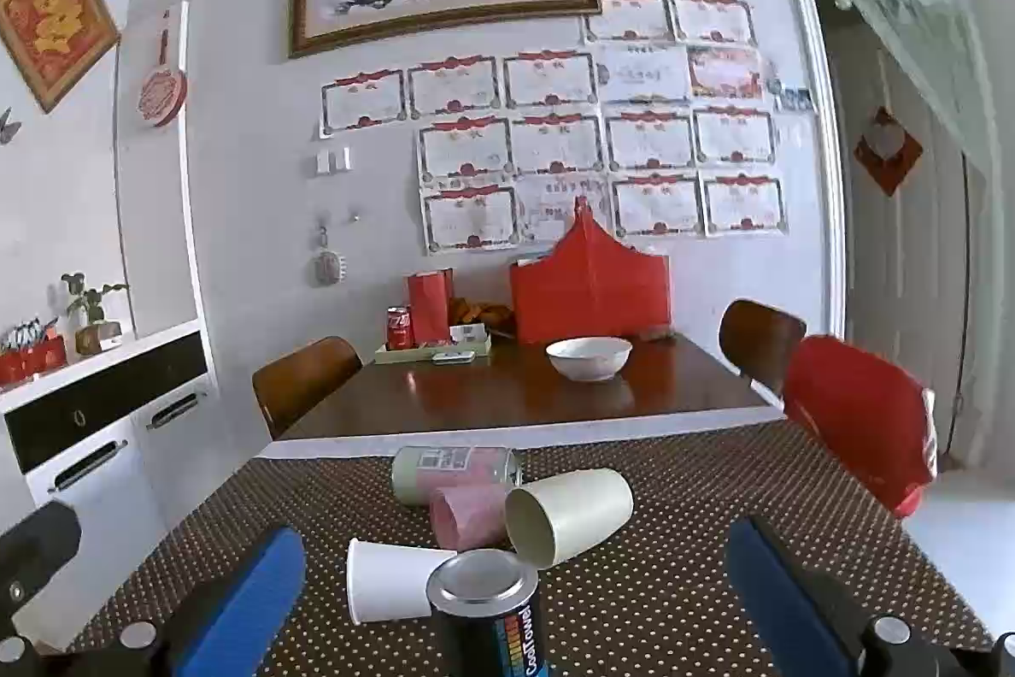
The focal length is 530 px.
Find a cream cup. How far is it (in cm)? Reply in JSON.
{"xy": [572, 514], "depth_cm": 43.8}
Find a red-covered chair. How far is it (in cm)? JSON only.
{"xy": [863, 419], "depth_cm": 66.8}
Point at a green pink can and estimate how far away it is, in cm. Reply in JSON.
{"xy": [451, 469], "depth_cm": 55.0}
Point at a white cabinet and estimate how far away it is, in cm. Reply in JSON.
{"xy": [102, 428], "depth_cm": 107.1}
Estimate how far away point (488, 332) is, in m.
1.430
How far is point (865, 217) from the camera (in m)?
2.066
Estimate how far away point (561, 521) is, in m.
0.429
